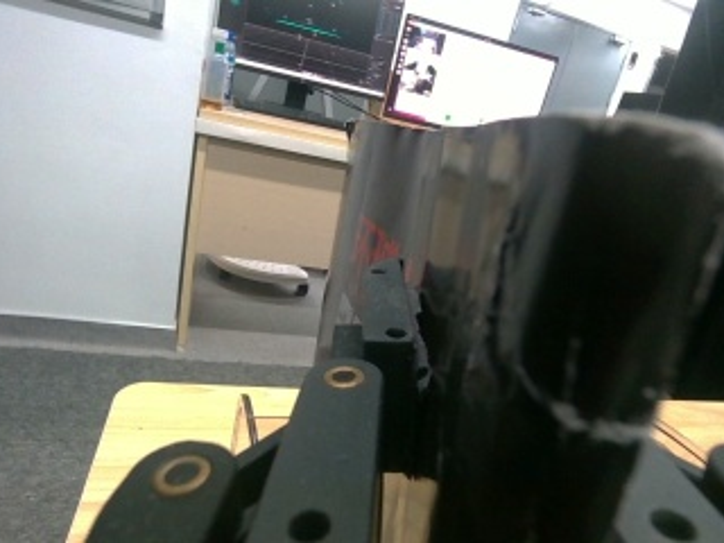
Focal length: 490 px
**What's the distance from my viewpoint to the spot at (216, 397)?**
The camera is 17.6 inches from the spot at (216, 397).

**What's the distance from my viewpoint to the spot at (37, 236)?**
The camera is 52.9 inches from the spot at (37, 236).

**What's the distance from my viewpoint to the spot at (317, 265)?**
The camera is 62.5 inches from the spot at (317, 265).

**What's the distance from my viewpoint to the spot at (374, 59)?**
The camera is 68.0 inches from the spot at (374, 59).

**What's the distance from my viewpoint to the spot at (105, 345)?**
The camera is 58.8 inches from the spot at (105, 345).

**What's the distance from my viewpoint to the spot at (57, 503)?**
The camera is 38.8 inches from the spot at (57, 503).

